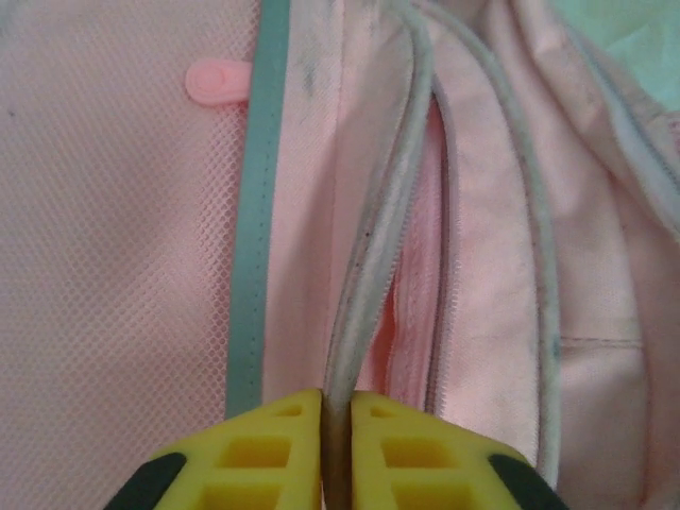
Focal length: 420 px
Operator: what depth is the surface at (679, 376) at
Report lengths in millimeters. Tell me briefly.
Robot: Roughly 134 mm from the viewpoint.
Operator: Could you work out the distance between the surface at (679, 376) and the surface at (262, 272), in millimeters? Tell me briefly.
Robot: Best guess: 137 mm.
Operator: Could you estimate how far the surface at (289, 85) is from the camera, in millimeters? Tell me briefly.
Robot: Estimated at 119 mm.
